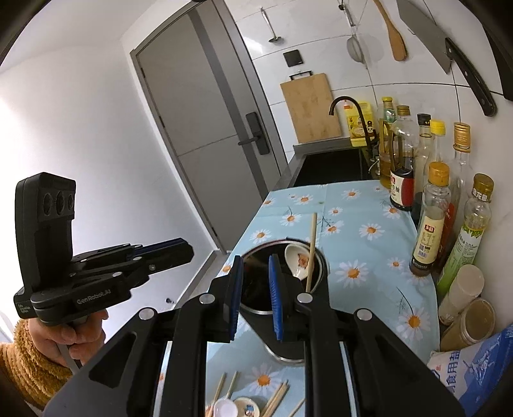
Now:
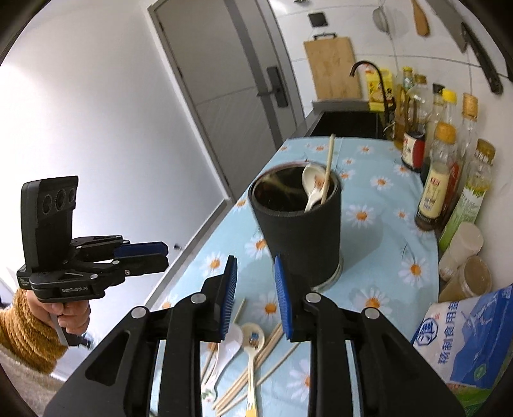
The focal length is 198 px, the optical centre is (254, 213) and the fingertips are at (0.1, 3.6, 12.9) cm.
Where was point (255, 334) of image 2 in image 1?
[250, 406]
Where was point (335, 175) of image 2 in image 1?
[319, 253]
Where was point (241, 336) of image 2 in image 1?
[235, 411]
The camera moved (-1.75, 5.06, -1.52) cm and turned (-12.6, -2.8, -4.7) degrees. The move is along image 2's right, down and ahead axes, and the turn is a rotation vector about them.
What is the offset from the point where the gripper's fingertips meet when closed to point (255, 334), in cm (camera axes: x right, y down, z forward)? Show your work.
Same point in image 1: (250, 406)
Lens distortion: too large to triangulate
Depth by eye ~ 24.8 cm
Right of the camera ~ 0.2 cm
Down from the camera ~ 17.6 cm
From the fingertips = (right, down, depth) - fingertips = (0.2, 17.6, 24.8) - (0.1, 3.6, 12.9) = (0.1, 14.0, 11.9) cm
Between the fingers? no
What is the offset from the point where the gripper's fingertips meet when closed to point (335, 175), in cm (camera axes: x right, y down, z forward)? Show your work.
Same point in image 1: (319, 253)
Lens distortion: too large to triangulate
Depth by eye ~ 21.0 cm
Right of the camera ~ 9.3 cm
Down from the camera ~ -4.3 cm
From the fingertips = (right, down, depth) - fingertips = (9.3, -4.3, 21.0) - (0.1, 3.6, 12.9) = (9.2, -7.9, 8.1) cm
Between the fingers? no
